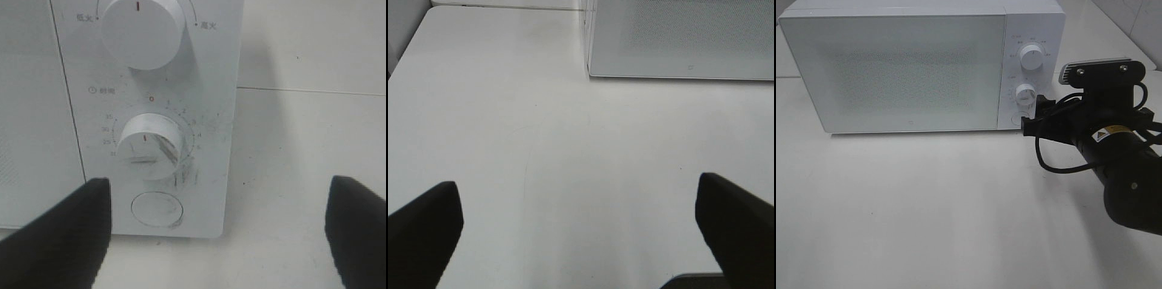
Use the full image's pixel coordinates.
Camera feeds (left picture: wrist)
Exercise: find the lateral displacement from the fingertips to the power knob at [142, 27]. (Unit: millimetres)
Left: 34 millimetres
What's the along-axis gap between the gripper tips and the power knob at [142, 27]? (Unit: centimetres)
7 centimetres
